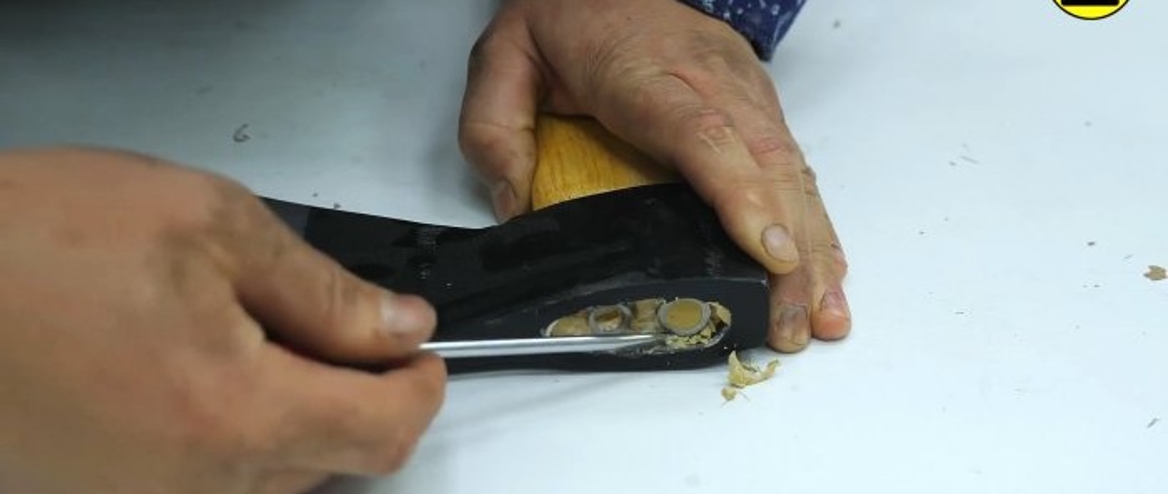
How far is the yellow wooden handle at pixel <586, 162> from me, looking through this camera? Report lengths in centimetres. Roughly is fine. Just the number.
64
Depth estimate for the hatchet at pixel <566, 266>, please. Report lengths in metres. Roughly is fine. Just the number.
0.57
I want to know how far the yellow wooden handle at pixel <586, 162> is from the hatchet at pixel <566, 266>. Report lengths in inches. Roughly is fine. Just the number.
3
